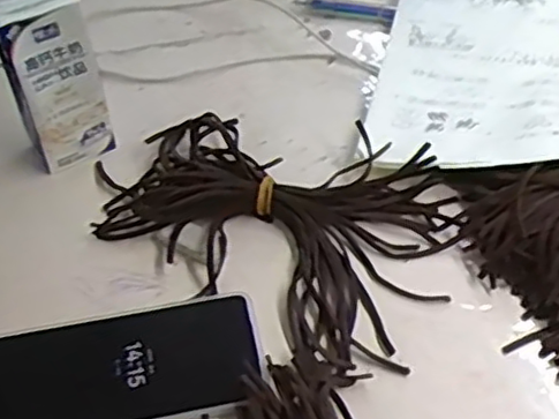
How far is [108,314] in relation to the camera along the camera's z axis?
0.465 meters

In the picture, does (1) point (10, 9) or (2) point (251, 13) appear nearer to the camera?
(1) point (10, 9)

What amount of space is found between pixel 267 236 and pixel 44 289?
15.0cm

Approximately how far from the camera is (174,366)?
0.431 meters

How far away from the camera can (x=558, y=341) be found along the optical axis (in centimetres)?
43.4

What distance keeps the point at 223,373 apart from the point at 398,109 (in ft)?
0.828

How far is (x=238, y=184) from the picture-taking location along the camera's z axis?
1.649 ft

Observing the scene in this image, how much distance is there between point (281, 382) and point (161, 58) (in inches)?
13.22

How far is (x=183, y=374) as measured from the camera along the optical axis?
0.426 metres

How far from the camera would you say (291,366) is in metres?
0.431

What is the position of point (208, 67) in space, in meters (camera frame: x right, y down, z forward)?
(-0.060, -0.119, 0.628)

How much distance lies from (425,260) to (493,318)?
0.058 meters

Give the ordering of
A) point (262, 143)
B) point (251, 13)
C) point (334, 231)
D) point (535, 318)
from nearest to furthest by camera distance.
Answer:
point (535, 318) → point (334, 231) → point (262, 143) → point (251, 13)

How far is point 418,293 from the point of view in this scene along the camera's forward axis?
47.1cm

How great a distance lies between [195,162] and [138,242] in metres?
0.069

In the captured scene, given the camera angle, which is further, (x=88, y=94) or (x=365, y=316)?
(x=88, y=94)

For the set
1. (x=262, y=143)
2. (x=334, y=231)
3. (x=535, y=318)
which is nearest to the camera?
(x=535, y=318)

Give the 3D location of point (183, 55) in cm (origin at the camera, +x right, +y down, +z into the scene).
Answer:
(-8.2, -13.2, 64.3)

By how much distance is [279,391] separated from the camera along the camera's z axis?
420 mm

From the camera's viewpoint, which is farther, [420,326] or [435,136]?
[435,136]

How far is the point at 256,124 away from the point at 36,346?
24.3 cm

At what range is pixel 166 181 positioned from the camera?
1.676 feet

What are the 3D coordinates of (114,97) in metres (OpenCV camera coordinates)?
(-0.131, -0.089, 0.593)
